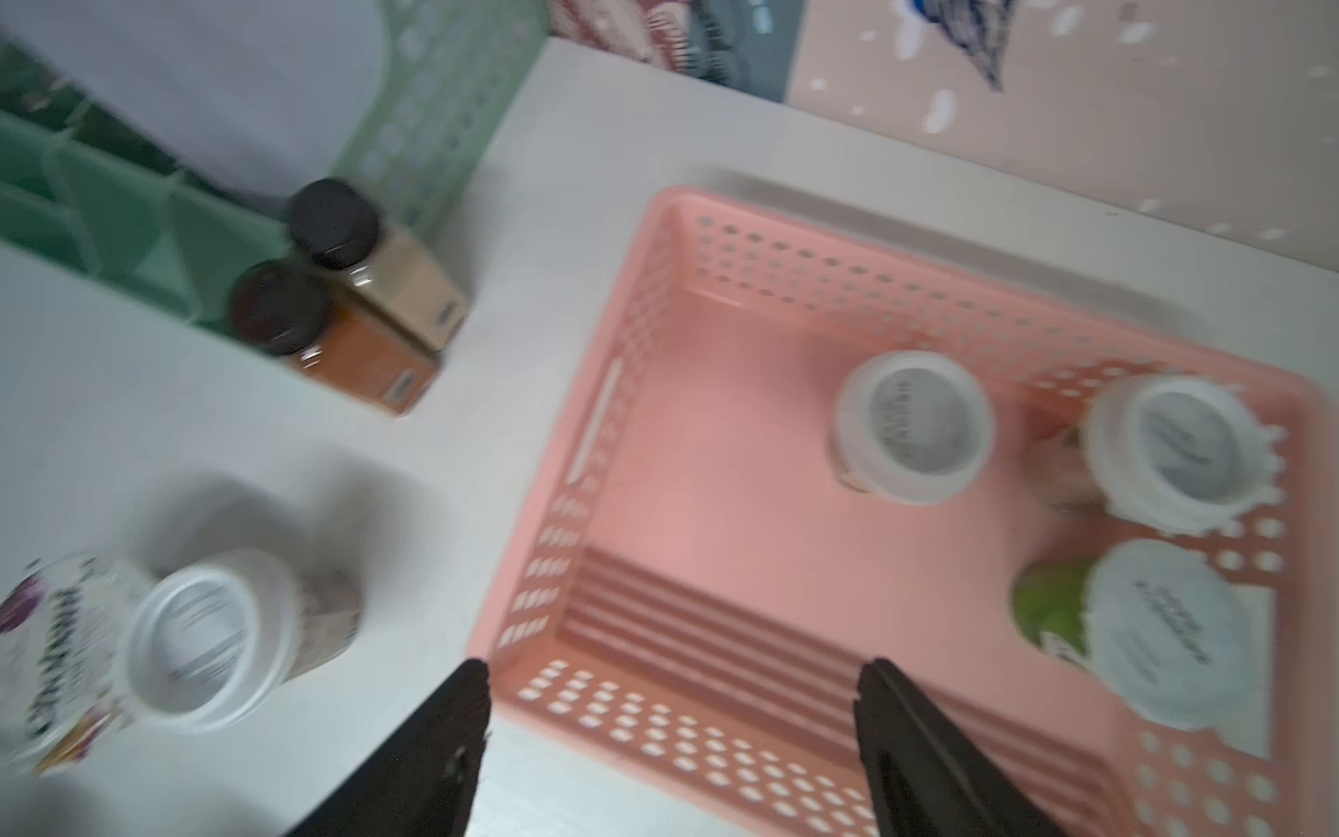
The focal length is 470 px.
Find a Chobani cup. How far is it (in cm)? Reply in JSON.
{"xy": [1137, 614], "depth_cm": 21.0}
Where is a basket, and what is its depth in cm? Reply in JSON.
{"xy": [704, 585], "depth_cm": 27.8}
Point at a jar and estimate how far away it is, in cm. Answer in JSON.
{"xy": [300, 318], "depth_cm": 21.4}
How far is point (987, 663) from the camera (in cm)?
26.6
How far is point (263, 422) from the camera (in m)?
0.311
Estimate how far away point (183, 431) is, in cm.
31.1
